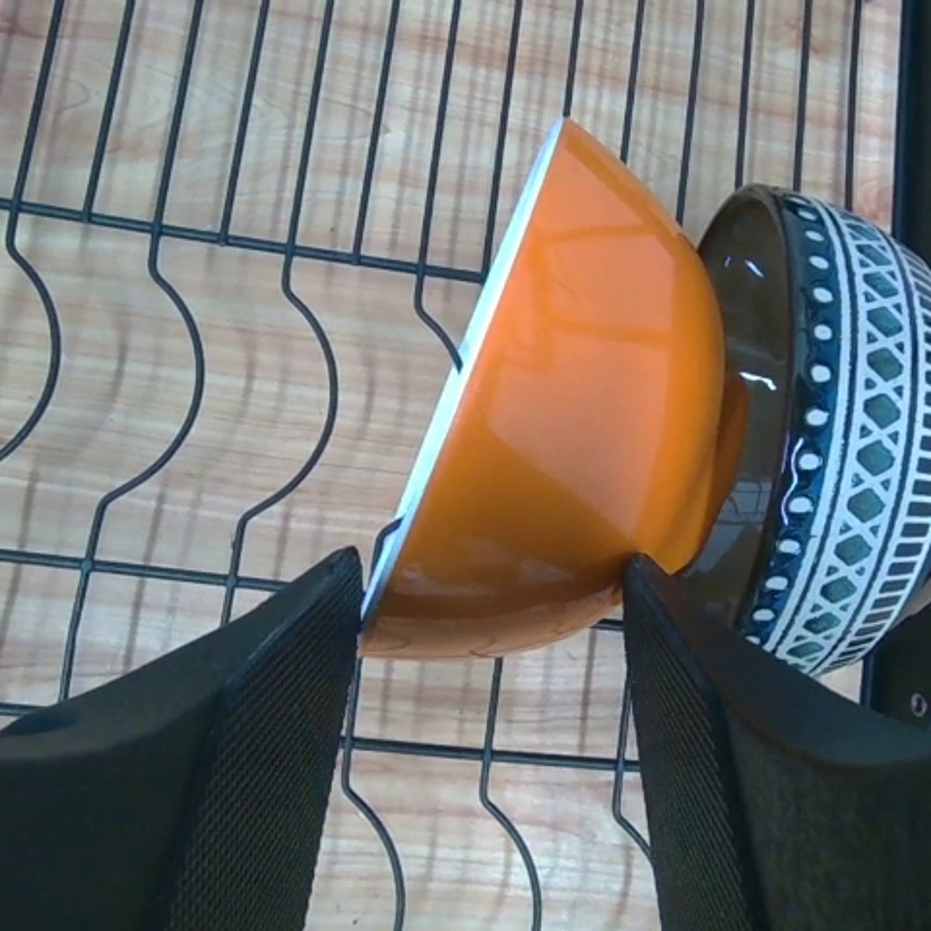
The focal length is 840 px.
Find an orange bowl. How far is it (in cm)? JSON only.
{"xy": [582, 447], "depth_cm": 12.3}
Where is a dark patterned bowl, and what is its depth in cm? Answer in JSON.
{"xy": [873, 429], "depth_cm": 13.8}
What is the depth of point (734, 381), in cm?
14.7
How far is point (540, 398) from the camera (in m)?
0.121
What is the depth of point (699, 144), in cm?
26.8
